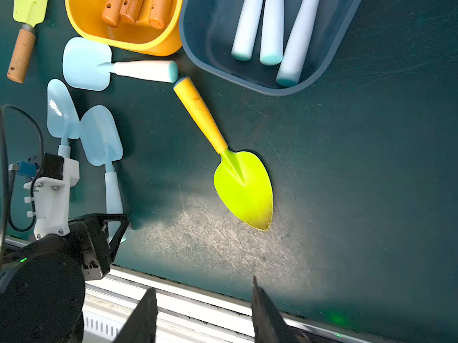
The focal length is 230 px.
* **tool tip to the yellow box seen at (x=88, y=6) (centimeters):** 37.0
